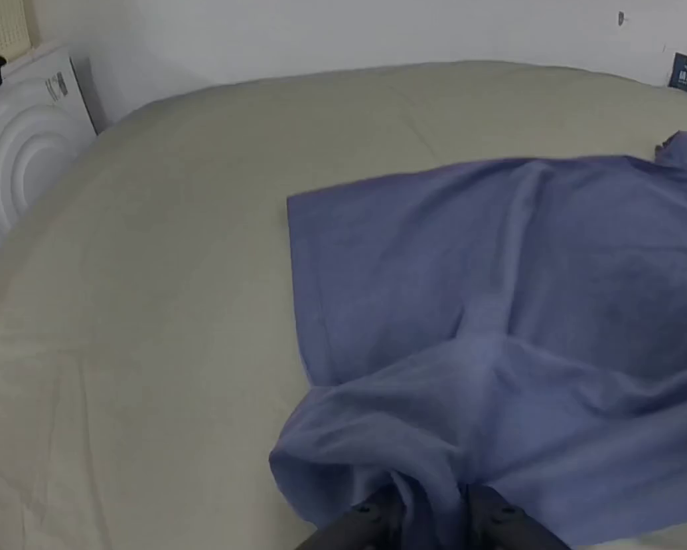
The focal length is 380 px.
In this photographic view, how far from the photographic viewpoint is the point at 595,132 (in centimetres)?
44.6

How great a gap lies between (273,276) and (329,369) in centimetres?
10.7

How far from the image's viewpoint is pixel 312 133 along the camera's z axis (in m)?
0.524

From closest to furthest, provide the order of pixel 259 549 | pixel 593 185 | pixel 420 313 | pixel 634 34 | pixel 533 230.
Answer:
pixel 259 549
pixel 420 313
pixel 533 230
pixel 593 185
pixel 634 34

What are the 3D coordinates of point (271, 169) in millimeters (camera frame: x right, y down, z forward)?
(-91, -129, 453)

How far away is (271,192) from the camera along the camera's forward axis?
409 millimetres

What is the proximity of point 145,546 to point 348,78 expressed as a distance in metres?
0.874

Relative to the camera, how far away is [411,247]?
27.7 cm

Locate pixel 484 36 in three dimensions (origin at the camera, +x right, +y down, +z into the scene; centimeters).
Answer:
(33.4, -67.3, 86.4)

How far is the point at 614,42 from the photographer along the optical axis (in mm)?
779

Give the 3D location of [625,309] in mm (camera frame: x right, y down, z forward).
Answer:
(191, 18, 206)

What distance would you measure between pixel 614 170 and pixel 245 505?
1.449ft

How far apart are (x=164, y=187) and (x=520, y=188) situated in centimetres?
44.4

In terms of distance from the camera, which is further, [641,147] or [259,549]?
[641,147]

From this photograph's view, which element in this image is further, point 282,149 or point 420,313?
point 282,149

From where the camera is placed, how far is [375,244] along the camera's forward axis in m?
0.289

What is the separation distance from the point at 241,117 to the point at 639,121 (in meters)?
0.711

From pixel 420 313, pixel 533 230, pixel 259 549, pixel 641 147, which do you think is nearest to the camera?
pixel 259 549

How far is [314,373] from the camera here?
0.226m

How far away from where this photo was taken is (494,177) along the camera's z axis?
13.03 inches

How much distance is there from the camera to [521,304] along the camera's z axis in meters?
0.221

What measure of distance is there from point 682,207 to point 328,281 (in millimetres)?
338

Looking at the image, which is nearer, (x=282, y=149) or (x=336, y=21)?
(x=282, y=149)
